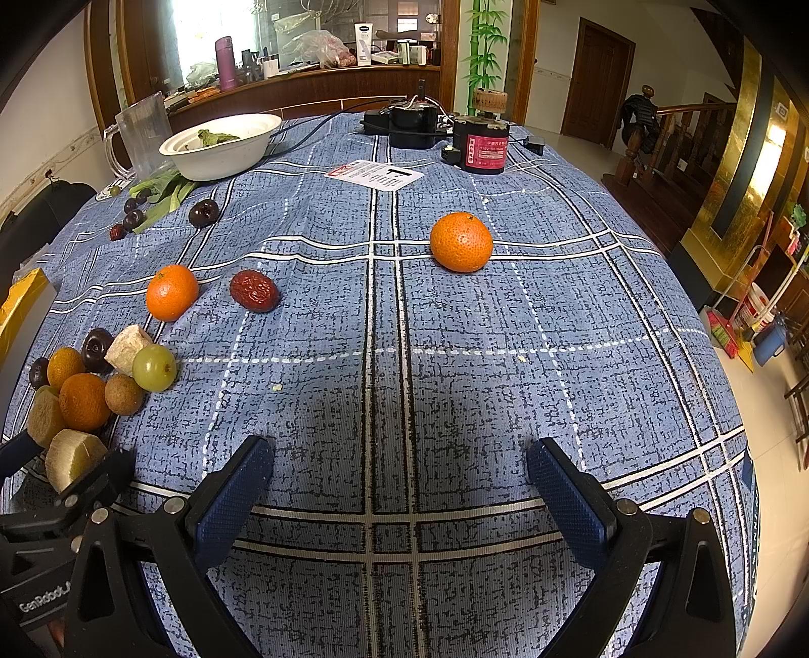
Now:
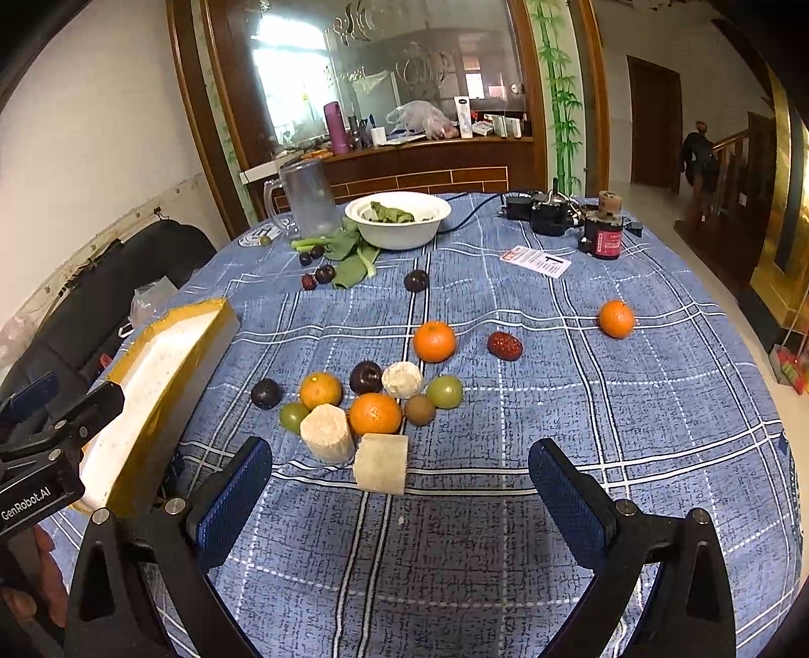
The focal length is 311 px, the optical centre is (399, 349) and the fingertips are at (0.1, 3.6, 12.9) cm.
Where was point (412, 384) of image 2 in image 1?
[129, 357]
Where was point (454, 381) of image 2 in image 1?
[161, 352]
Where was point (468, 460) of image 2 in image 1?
[163, 476]
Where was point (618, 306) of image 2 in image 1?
[461, 220]
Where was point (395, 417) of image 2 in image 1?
[88, 406]
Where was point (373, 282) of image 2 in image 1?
[163, 223]
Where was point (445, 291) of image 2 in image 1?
[233, 222]
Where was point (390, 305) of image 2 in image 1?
[167, 249]
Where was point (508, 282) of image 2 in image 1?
[308, 200]
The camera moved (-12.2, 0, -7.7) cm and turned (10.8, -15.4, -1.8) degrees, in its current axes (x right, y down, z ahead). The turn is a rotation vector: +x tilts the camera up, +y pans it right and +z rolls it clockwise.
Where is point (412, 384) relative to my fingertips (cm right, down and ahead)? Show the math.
In image 1: (129, 357)
Lens distortion: too large to triangulate
Depth ~ 23.3 cm
Right of the camera = (x - centre x) * depth / focal length = (412 - 399) * 23.3 / 311 = 1.0 cm
Down from the camera = (y - centre y) * depth / focal length = (384 - 349) * 23.3 / 311 = 2.6 cm
Offset = (right, down, depth) - fingertips = (1.0, 2.6, 23.3) - (0.1, 3.6, 12.9) = (0.9, -1.0, 10.4) cm
If I closed now, would that point be between the fingertips? no
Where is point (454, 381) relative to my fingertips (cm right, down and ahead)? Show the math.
In image 1: (161, 352)
Lens distortion: too large to triangulate
Depth ~ 21.8 cm
Right of the camera = (x - centre x) * depth / focal length = (454 - 399) * 21.8 / 311 = 3.9 cm
Down from the camera = (y - centre y) * depth / focal length = (381 - 349) * 21.8 / 311 = 2.2 cm
Offset = (right, down, depth) - fingertips = (3.9, 2.2, 21.8) - (0.1, 3.6, 12.9) = (3.8, -1.4, 8.9) cm
If I closed now, would that point be between the fingertips? no
